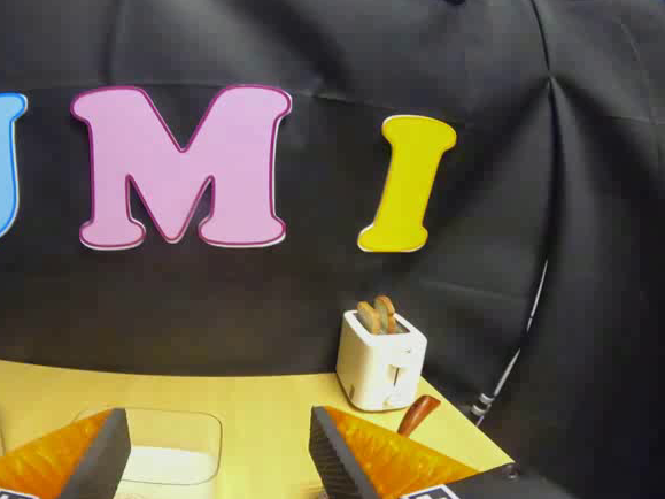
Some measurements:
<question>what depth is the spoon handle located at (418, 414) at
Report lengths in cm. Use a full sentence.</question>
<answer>The spoon handle located at (418, 414) sits 38.0 centimetres from the camera.</answer>
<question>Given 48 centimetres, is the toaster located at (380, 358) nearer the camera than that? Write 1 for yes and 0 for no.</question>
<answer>0</answer>
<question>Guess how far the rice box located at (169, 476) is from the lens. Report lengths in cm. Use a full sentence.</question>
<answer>From the lens, the rice box located at (169, 476) is about 37.6 centimetres away.</answer>
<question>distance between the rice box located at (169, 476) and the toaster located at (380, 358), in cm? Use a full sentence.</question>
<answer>The real-world distance between the rice box located at (169, 476) and the toaster located at (380, 358) is approximately 40.1 centimetres.</answer>
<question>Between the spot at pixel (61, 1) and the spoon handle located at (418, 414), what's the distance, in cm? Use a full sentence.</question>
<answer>Measured in 3D, the distance from the spot at pixel (61, 1) to the spoon handle located at (418, 414) is 86.3 centimetres.</answer>
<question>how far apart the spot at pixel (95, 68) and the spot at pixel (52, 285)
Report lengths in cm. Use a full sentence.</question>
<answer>From the spot at pixel (95, 68) to the spot at pixel (52, 285) it is 45.5 centimetres.</answer>
